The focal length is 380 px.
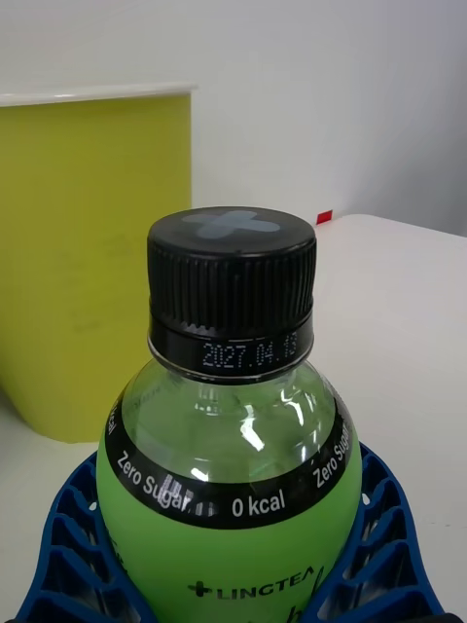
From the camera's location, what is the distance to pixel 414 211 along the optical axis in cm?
82.8

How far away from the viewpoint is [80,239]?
19.9 centimetres

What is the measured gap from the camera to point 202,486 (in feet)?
0.27

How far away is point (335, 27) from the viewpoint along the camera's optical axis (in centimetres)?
50.6

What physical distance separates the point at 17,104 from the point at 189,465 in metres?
0.16

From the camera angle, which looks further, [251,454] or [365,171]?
[365,171]

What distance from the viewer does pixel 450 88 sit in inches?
28.37

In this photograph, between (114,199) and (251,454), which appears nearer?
(251,454)

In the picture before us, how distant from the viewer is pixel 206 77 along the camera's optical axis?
41.9 cm

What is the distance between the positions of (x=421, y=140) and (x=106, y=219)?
2.447 feet

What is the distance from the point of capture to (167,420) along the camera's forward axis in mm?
89

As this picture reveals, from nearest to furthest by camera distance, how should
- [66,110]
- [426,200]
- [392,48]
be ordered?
[66,110] < [392,48] < [426,200]

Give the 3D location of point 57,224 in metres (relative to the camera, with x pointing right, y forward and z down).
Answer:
(-0.087, 0.190, -0.044)

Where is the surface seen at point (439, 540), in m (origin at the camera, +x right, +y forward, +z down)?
(0.119, 0.218, 0.131)

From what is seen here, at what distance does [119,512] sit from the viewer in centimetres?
9.1

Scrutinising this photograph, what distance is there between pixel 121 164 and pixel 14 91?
20.3cm

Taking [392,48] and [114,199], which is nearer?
[114,199]

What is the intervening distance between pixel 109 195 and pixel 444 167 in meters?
0.87

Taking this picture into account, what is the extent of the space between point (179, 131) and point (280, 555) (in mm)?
216

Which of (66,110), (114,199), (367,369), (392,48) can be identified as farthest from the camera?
(392,48)

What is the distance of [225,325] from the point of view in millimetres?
78

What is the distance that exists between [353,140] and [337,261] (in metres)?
0.23

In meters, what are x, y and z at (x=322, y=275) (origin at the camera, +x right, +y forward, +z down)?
(0.119, 0.504, -0.049)
